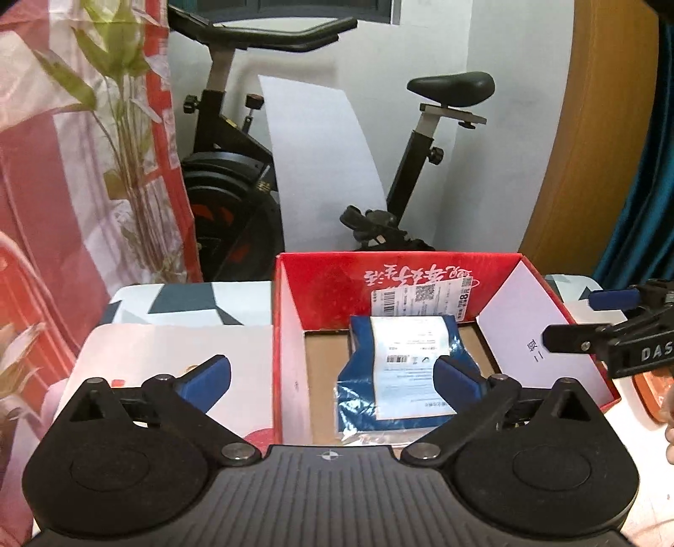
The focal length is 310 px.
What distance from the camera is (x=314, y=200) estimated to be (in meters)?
0.806

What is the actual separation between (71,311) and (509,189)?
3.337 feet

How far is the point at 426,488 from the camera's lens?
4.8 centimetres

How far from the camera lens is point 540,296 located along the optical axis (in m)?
0.311

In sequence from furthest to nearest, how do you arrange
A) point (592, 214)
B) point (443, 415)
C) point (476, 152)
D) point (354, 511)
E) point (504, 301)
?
point (476, 152) > point (592, 214) > point (504, 301) > point (443, 415) > point (354, 511)

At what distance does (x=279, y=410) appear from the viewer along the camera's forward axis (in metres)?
0.190

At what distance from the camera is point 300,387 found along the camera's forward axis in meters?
0.281

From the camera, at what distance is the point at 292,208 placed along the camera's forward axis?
30.87 inches

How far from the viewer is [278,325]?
9.72 inches

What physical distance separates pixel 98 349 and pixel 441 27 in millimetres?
1281

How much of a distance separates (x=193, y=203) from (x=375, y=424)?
789 mm

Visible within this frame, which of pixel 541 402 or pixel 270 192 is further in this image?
pixel 270 192

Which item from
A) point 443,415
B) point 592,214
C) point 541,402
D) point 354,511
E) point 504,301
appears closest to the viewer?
point 354,511

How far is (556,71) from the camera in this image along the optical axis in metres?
0.463

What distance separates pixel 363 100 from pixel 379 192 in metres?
0.358

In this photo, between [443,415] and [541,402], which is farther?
[443,415]

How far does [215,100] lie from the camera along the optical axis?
2.203 feet

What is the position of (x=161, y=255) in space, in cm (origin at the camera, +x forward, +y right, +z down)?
(60.2, -36.2, -6.0)

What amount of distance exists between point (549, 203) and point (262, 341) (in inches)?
27.11

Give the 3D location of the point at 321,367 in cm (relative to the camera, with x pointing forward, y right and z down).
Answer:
(35.9, -1.1, 9.7)

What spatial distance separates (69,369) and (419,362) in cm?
45.6

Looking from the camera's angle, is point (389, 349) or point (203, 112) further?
point (203, 112)

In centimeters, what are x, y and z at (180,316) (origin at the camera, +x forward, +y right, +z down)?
(41.4, -21.6, 4.6)
